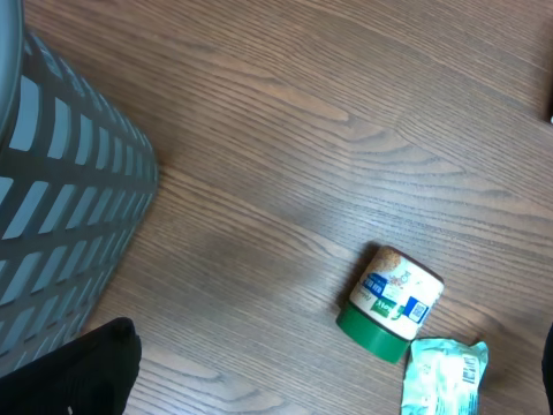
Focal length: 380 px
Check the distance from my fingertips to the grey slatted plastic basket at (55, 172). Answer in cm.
~13.4 centimeters
